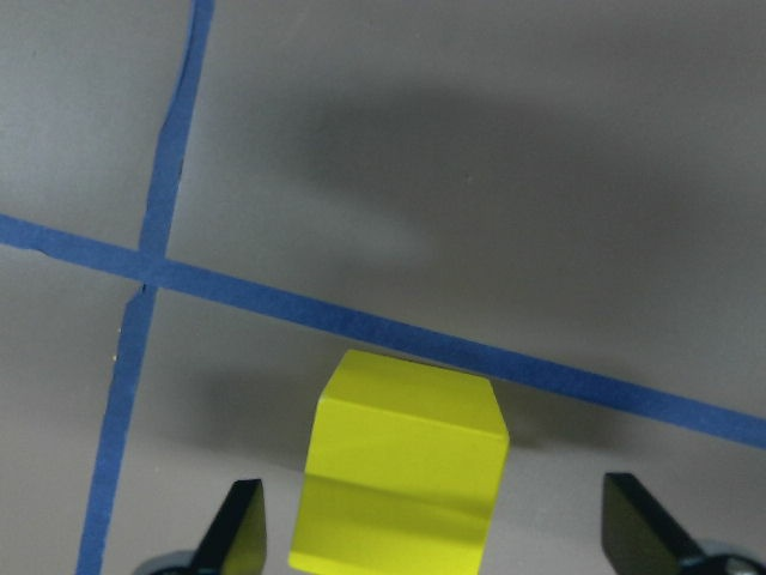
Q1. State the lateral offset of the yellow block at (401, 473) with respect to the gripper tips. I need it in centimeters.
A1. Roughly 0.9 centimeters left for the yellow block at (401, 473).

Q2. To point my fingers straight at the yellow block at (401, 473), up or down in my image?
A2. Up, in the camera frame.

